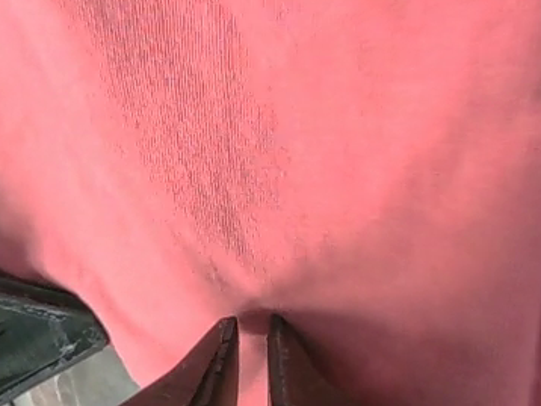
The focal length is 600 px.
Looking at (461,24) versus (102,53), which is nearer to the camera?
(461,24)

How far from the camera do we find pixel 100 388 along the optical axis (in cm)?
31.8

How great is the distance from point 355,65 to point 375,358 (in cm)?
6.0

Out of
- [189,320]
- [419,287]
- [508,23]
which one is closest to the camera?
[508,23]

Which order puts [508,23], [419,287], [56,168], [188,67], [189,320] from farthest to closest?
[56,168] → [189,320] → [188,67] → [419,287] → [508,23]

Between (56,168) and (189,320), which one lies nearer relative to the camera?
(189,320)

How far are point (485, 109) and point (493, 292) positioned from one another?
0.03m

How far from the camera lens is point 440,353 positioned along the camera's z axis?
11.0 centimetres

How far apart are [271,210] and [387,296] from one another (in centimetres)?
3.0

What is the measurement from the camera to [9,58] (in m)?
0.18

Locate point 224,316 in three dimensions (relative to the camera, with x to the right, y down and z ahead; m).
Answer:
(-0.012, 0.030, 0.153)

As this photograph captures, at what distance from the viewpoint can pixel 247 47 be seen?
0.378 feet

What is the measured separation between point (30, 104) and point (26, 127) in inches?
0.41

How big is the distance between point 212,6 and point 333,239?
5.0 centimetres

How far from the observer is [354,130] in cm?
10.4

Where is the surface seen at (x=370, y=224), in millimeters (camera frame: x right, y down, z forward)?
(18, 4, 108)

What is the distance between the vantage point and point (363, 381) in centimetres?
12.8

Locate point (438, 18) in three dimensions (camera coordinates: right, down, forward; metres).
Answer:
(0.024, -0.026, 0.087)

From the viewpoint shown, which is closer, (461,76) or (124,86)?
(461,76)

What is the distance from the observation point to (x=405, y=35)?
91 mm

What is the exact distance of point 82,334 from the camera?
201 mm

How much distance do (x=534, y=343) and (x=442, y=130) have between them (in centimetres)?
4.0

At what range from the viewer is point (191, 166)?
0.451 feet
